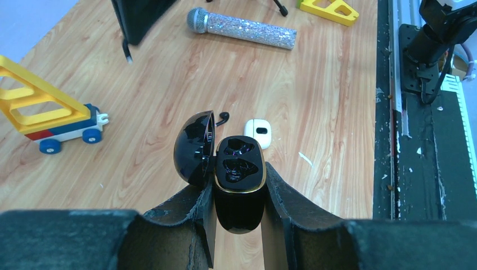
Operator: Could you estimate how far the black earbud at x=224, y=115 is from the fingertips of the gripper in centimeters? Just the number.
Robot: 28.7
